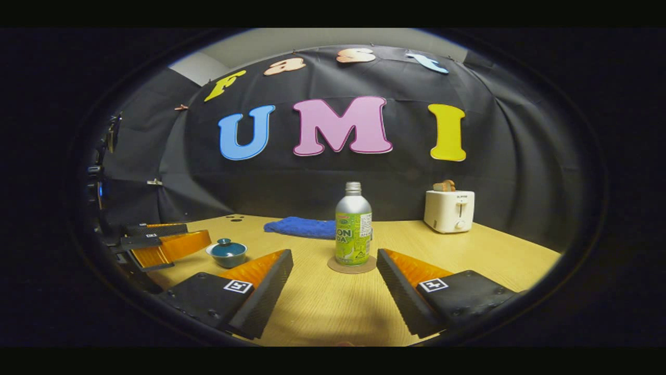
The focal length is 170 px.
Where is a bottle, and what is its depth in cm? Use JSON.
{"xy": [352, 210], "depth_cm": 27.9}
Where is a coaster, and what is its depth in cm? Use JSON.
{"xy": [341, 269], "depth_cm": 28.9}
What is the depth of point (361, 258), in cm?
29.4
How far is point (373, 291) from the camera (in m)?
0.21
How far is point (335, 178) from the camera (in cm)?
63.8
